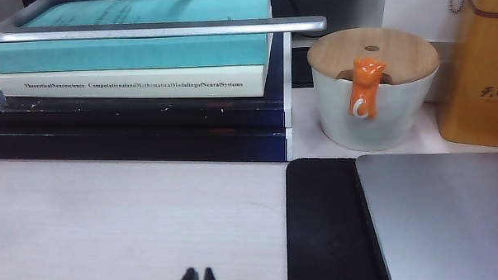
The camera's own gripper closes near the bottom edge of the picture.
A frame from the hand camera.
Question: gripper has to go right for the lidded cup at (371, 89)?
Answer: yes

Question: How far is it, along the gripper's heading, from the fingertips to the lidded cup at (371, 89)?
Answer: The lidded cup at (371, 89): 18.7 cm.

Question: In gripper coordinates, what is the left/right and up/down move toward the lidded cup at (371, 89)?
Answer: It's 10.1 cm to the right and 3.7 cm down in the gripper's frame.

